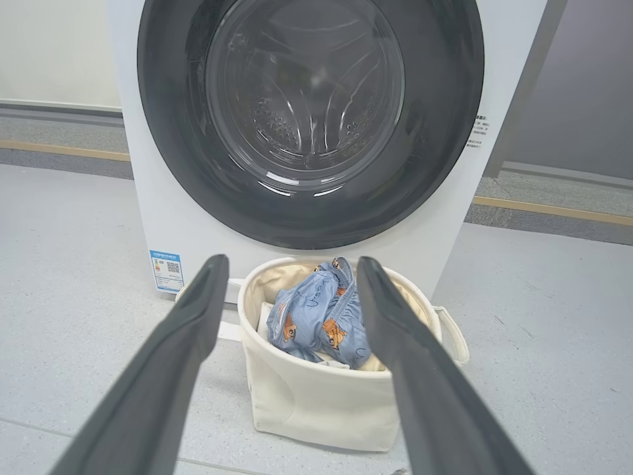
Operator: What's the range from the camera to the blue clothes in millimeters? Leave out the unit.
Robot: 505
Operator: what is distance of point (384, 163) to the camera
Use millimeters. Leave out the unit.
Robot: 513
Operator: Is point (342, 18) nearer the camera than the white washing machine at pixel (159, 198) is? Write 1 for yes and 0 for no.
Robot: 1
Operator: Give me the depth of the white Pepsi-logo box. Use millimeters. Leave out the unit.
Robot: Not found
